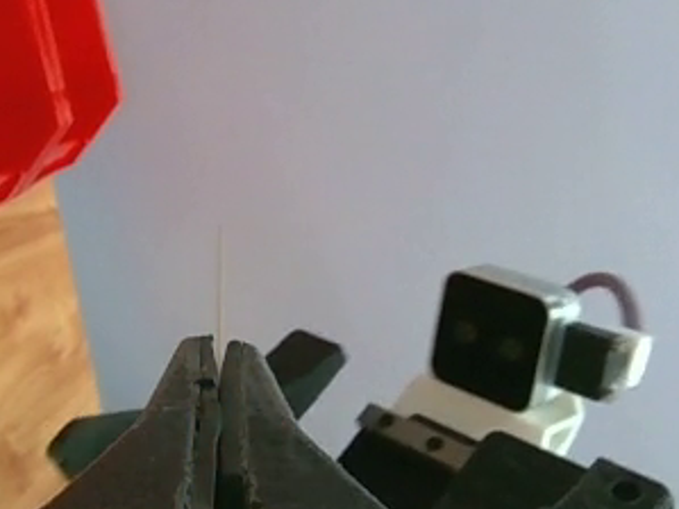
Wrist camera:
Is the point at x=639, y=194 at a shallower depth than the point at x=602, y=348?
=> No.
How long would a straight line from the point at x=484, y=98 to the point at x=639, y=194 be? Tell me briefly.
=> The distance is about 13.5 cm.
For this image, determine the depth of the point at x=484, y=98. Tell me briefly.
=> The camera is 75.8 cm from the point at x=484, y=98.
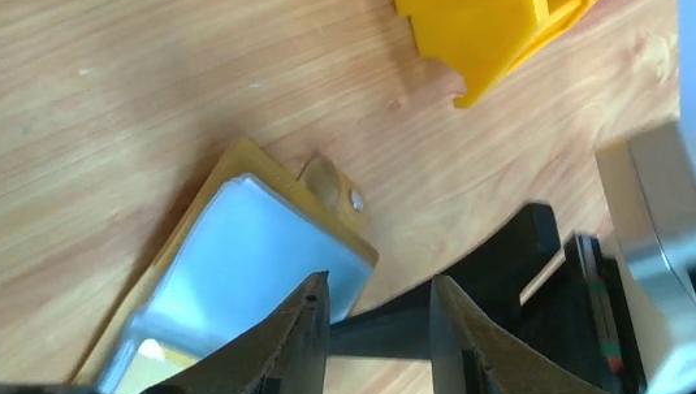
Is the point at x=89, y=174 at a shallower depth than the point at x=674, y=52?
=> Yes.
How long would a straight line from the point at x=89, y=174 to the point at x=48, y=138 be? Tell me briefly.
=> The distance is about 1.7 cm.
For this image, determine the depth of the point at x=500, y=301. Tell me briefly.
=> The camera is 20.9 cm from the point at x=500, y=301.
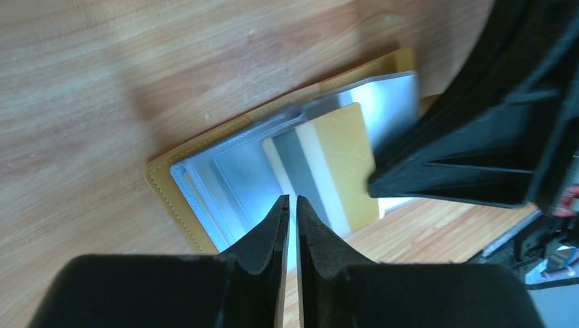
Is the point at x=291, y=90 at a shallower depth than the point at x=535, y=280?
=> Yes.
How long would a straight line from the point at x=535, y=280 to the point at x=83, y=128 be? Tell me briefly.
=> The distance is about 51.6 cm.
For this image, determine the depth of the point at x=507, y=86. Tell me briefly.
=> The camera is 12.0 cm from the point at x=507, y=86.
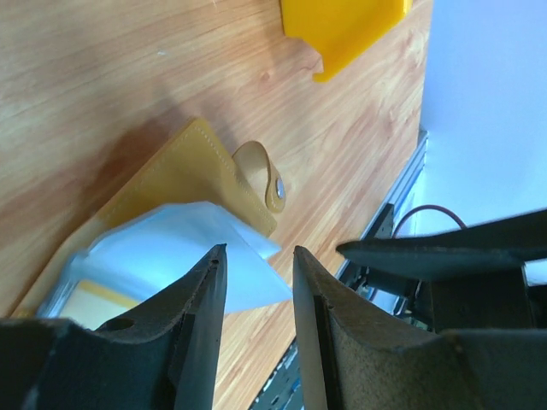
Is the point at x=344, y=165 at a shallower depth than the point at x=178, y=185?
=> No.
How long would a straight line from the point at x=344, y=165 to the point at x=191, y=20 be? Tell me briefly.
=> The distance is about 23.9 cm.
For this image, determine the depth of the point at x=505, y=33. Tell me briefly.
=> The camera is 53.7 cm from the point at x=505, y=33.
